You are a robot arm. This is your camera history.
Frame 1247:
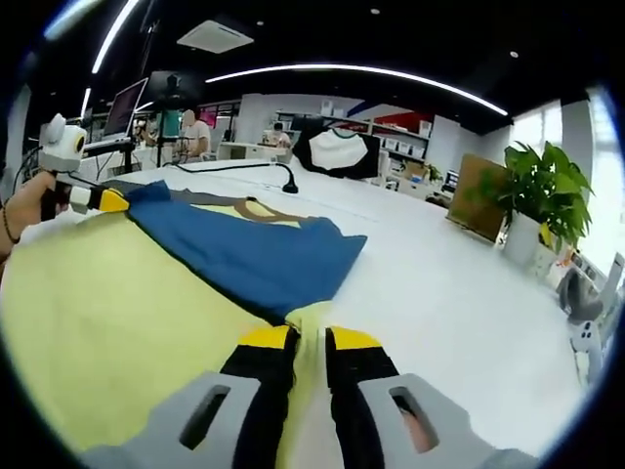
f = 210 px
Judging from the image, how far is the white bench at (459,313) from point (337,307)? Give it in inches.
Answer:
Around 5.3 in.
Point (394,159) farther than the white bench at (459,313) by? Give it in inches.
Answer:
Close to 163.8 in.
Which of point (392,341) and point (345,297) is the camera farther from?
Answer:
Point (345,297) is further away.
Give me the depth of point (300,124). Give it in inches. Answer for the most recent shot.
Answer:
Point (300,124) sits about 140.5 in away.
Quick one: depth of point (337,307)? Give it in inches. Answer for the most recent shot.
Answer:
6.0 in from the camera.
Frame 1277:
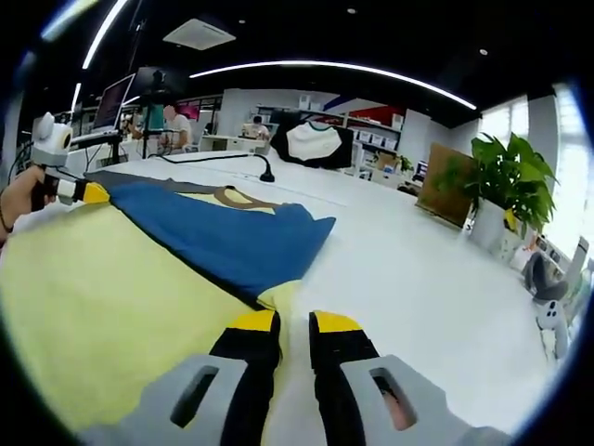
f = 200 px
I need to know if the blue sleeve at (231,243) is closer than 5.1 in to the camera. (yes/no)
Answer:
no
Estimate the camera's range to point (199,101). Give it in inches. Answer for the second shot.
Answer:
It's 217.7 in away.
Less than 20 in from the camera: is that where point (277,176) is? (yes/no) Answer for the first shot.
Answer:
no
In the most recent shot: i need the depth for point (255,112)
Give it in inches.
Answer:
It's roughly 209.4 in from the lens.
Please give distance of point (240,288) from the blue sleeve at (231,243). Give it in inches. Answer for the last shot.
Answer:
I'd say 2.4 in.
